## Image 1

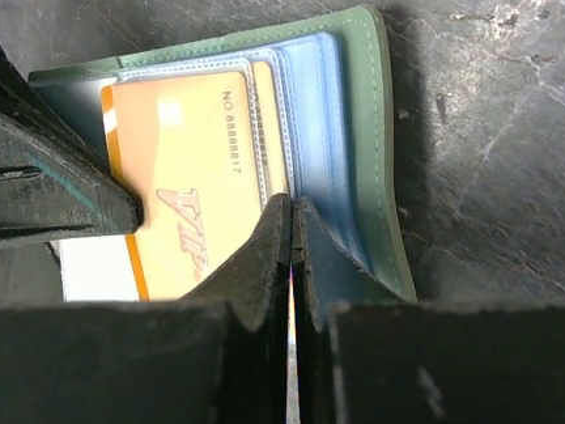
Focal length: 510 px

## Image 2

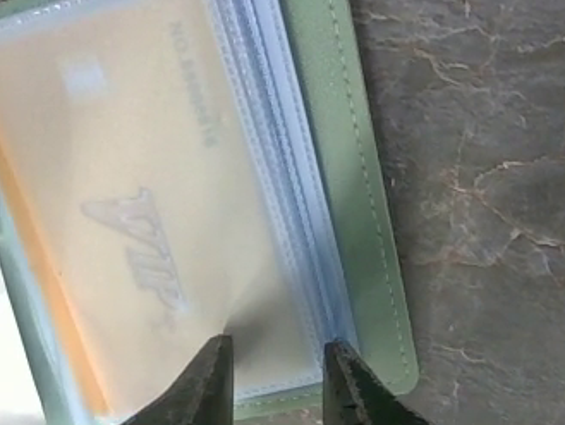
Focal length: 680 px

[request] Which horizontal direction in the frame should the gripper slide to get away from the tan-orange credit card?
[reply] right
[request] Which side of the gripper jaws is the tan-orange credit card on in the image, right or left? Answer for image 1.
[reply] left
